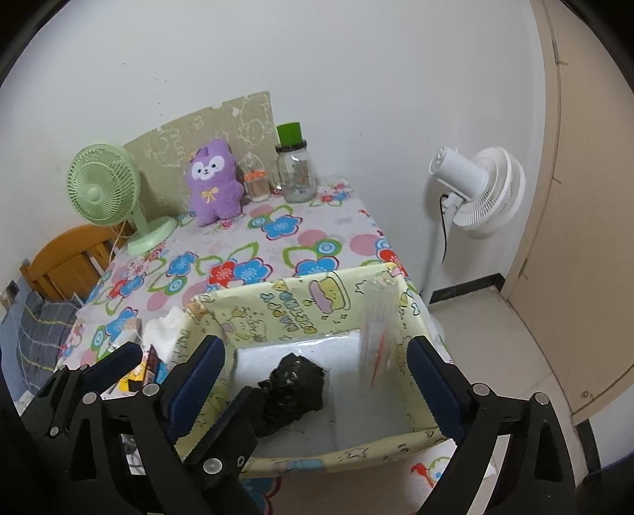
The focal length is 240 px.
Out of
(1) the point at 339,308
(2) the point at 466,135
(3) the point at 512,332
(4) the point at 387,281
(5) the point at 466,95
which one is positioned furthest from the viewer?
(3) the point at 512,332

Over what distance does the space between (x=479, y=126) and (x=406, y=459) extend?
90.2cm

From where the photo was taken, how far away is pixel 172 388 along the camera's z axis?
6.9 centimetres

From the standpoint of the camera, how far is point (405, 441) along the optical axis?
0.10 meters

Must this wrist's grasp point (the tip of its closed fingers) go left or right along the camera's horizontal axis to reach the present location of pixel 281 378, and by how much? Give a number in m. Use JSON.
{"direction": "left", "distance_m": 0.029}

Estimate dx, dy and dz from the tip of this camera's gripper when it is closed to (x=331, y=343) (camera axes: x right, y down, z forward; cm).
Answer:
(1.7, 4.1, 12.7)

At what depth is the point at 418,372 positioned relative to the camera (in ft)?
0.31

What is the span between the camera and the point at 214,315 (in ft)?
0.74

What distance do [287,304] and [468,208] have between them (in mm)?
598

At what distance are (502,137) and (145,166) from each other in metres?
1.19

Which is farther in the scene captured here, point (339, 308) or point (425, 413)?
point (339, 308)

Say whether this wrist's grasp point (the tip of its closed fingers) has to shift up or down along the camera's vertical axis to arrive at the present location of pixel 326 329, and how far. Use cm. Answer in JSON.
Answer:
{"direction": "down", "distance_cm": 2.2}

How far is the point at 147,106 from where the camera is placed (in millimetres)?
435

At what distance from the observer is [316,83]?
1.613ft

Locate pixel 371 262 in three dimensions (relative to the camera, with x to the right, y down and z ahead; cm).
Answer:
(8.4, -1.3, 36.2)

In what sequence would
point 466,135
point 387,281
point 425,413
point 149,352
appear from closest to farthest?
point 425,413
point 387,281
point 149,352
point 466,135

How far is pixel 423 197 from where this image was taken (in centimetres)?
73.9

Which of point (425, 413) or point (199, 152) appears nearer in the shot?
point (425, 413)

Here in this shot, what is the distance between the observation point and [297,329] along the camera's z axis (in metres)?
0.24

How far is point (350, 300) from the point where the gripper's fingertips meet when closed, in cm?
10.0

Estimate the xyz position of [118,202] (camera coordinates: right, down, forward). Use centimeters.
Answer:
(-44.2, -15.6, 40.2)

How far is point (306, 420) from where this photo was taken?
0.20 meters

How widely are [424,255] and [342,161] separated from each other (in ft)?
1.66

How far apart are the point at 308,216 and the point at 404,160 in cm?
39.4

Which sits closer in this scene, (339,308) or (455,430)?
(455,430)

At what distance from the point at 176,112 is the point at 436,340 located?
0.73 metres

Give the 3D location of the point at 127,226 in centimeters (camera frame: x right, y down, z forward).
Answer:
(-63.4, -15.2, 63.9)
